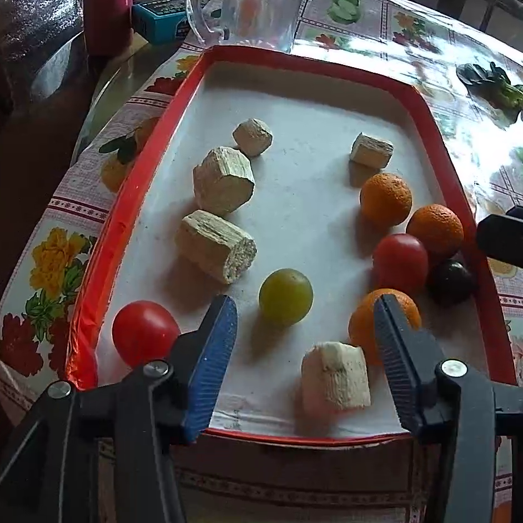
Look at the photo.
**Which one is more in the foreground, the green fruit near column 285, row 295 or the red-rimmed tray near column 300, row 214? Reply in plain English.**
Looking at the green fruit near column 285, row 295 and the red-rimmed tray near column 300, row 214, the camera sits closer to the green fruit.

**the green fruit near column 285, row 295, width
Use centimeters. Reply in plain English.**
From the image, the width of the green fruit near column 285, row 295 is estimated at 2.4 cm.

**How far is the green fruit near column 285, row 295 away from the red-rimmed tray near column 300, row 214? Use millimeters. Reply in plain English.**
In the real scene, the green fruit near column 285, row 295 and the red-rimmed tray near column 300, row 214 are separated by 73 mm, point to point.

